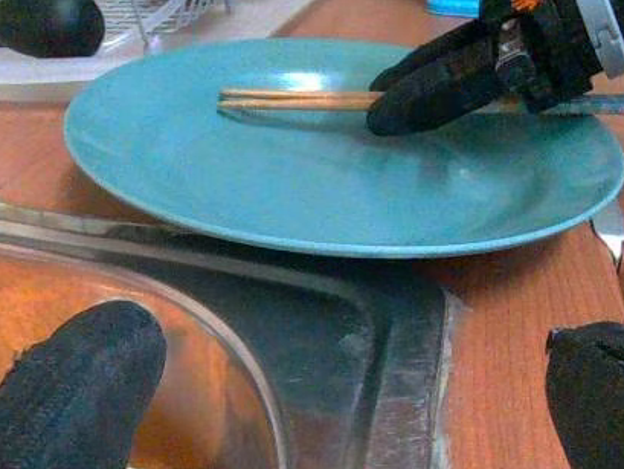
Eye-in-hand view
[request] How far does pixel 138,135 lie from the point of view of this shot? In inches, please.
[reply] Roughly 11.1 inches
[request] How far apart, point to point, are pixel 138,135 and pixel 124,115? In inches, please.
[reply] Roughly 0.5 inches
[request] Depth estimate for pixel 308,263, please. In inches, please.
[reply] Roughly 9.1 inches
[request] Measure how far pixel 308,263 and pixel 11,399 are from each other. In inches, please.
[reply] Roughly 6.6 inches
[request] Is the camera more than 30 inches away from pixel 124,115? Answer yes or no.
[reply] No
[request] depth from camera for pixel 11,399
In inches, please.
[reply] Roughly 2.6 inches
